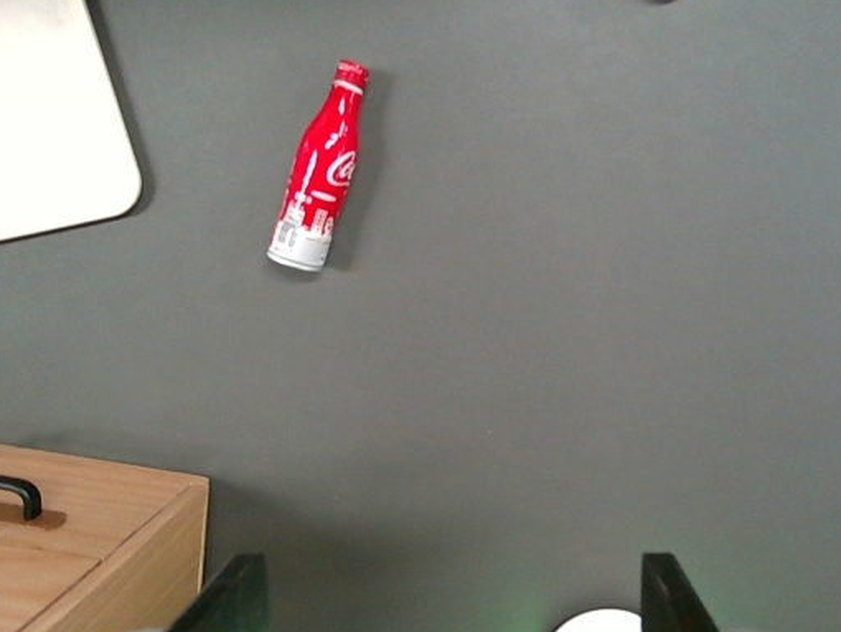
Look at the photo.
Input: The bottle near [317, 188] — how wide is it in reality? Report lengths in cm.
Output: It measures about 5.2 cm.
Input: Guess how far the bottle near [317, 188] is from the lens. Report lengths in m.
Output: I'd estimate 0.567 m.
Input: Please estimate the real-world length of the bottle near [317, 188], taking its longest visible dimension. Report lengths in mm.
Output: 188 mm or so.
